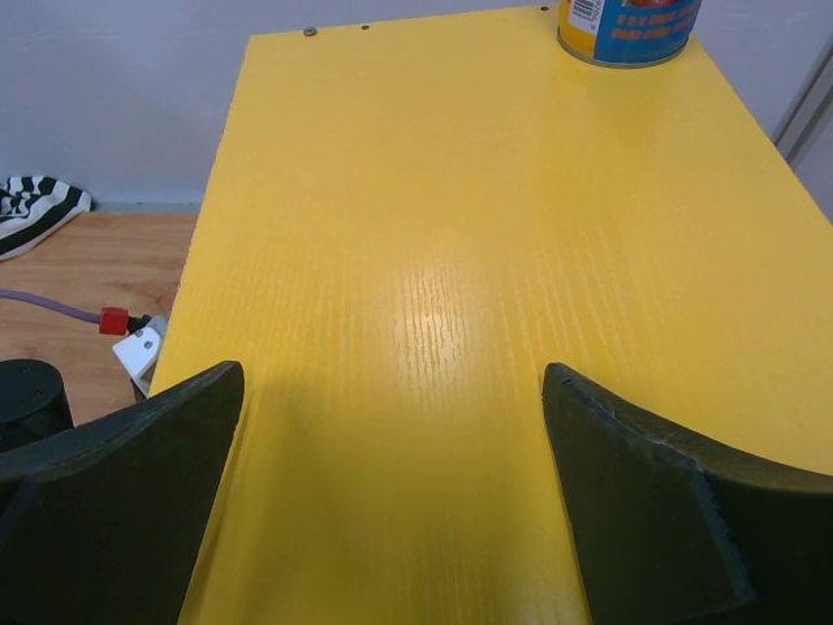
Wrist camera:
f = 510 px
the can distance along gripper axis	16.6 cm
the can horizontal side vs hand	right
